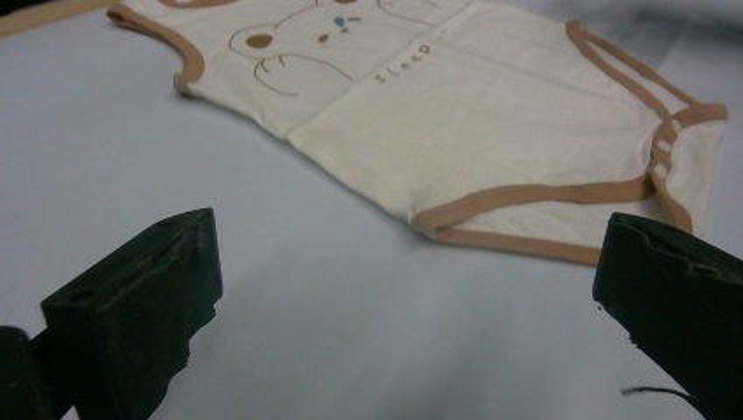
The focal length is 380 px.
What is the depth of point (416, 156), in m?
0.221
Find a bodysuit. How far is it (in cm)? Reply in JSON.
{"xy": [491, 114], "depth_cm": 25.1}
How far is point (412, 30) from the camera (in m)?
0.324
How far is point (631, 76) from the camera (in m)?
0.292
